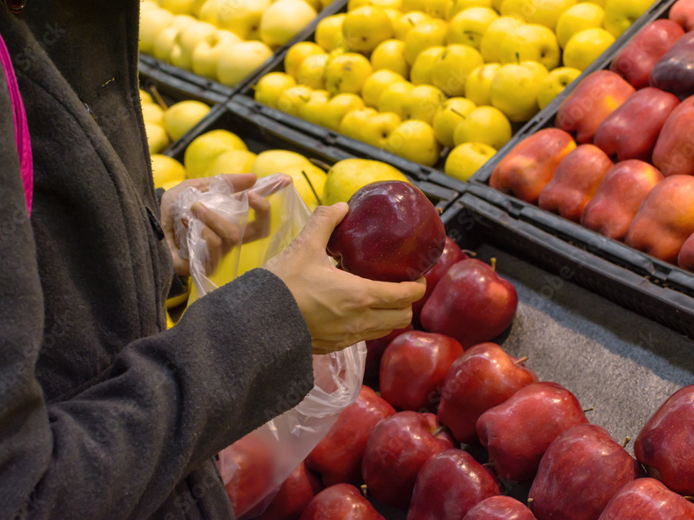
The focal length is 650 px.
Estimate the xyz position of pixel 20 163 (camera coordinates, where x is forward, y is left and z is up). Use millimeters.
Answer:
(700, 348, 103)

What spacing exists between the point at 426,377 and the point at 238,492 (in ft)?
1.81

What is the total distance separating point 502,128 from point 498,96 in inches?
4.9

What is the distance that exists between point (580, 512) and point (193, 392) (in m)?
0.90

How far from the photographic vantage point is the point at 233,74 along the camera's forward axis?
3388 mm

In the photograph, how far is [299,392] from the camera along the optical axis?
91 cm

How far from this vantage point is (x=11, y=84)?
0.69m

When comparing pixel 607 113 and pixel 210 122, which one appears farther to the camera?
pixel 210 122

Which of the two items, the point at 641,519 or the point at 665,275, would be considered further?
the point at 665,275

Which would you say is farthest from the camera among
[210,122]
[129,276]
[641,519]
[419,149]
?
[210,122]

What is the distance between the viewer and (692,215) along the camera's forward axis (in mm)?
1713

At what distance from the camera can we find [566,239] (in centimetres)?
189

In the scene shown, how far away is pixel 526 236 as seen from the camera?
1.94m

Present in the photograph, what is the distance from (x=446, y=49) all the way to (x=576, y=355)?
4.99 feet

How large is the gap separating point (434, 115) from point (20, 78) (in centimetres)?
209

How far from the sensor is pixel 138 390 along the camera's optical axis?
2.51 ft

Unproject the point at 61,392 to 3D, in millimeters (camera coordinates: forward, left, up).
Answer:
(853, 372, -173)

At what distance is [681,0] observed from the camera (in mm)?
2263

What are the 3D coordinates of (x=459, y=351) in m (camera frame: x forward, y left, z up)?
(1.78, -0.31, -0.25)

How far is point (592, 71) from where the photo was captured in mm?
2286

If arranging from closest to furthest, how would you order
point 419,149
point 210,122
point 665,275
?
point 665,275 → point 419,149 → point 210,122

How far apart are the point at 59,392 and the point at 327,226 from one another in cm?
47

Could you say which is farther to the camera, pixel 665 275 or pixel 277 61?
pixel 277 61
